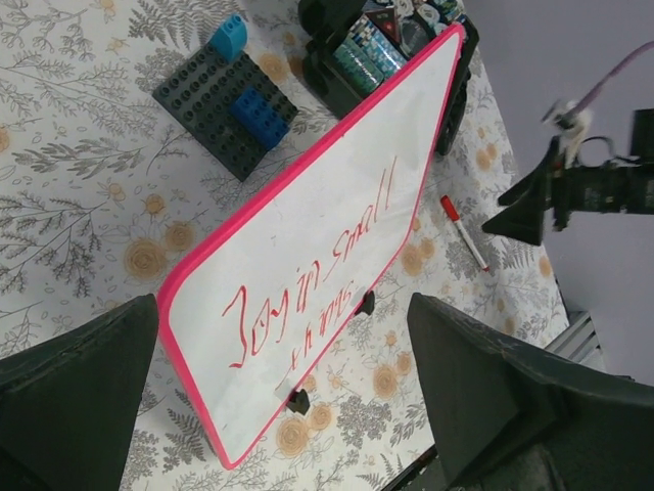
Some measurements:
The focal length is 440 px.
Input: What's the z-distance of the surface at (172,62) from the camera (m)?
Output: 0.454 meters.
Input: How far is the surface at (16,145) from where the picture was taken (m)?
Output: 0.349 meters.
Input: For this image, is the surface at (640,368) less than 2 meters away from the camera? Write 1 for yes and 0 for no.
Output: 1
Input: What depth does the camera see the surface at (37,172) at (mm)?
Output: 355 millimeters.
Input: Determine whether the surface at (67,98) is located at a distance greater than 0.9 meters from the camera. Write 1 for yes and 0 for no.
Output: 0
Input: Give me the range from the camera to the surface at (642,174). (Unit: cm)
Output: 50.8 centimeters.
